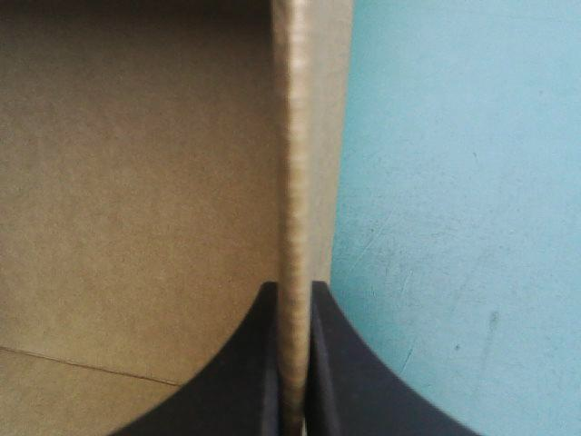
[request] Camera distance of the point at (557, 229)? (in mm) Tell me briefly.
[reply] 378 mm from the camera.
[request] Let me check the distance from the point at (377, 209) to the point at (557, 229). (in mm) Tell me briefly.
[reply] Roughly 148 mm.
[request] Find the distance between the point at (273, 322) and the camera. (in mm) Tell me briefly.
[reply] 95 mm from the camera.
[request] Need to know the nearer one: the point at (439, 74) or the point at (241, 381). Tell me briefly.
[reply] Closer: the point at (241, 381)
